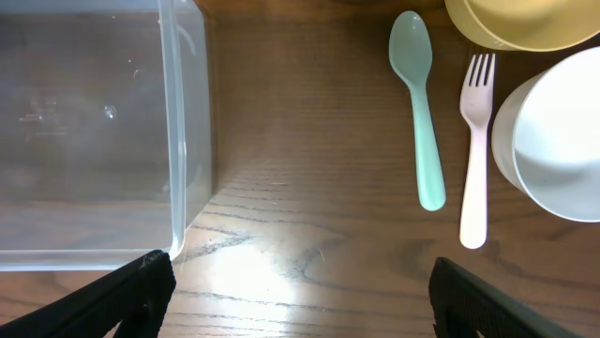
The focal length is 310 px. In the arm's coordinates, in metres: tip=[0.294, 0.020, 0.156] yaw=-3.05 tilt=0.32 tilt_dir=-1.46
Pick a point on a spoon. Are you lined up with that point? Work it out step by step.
Spoon: at (419, 103)
Going straight down, the gripper lands at: (299, 186)
Error right in the picture ~ 0.097 m
Error up in the picture ~ 0.070 m
Picture right, in the arm's axes = (cos(yaw), sin(yaw)) = (cos(-3.05), sin(-3.05)) = (-0.996, -0.091)
Picture up, in the arm's axes = (-sin(yaw), cos(yaw)) = (0.091, -0.996)
Move = error right * picture right + error up * picture up = 0.097 * (-0.996, -0.091) + 0.070 * (0.091, -0.996) = (-0.090, -0.079) m
Goal = tip + move = (0.294, 0.020) + (-0.090, -0.079) = (0.204, -0.059) m
Distance to move = sqrt((-0.090)**2 + (-0.079)**2) = 0.120 m
Lined up (within 0.02 m)? 0.120 >= 0.02, so no
